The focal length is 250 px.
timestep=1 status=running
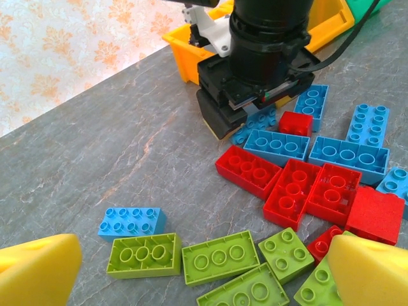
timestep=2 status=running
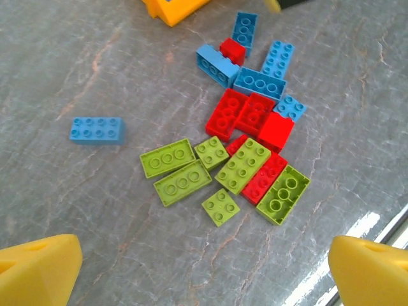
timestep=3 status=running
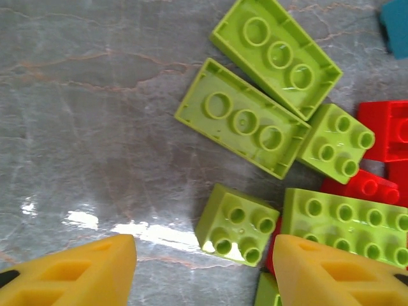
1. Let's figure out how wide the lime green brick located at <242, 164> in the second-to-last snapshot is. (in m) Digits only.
0.033
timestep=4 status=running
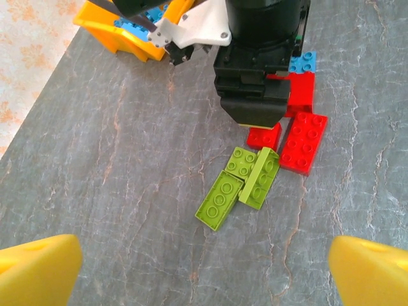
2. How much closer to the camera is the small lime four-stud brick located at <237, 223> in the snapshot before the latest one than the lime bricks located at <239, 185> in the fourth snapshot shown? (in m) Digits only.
0.169
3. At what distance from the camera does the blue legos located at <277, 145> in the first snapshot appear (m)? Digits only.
0.274
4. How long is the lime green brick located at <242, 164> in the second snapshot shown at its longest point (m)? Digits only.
0.064
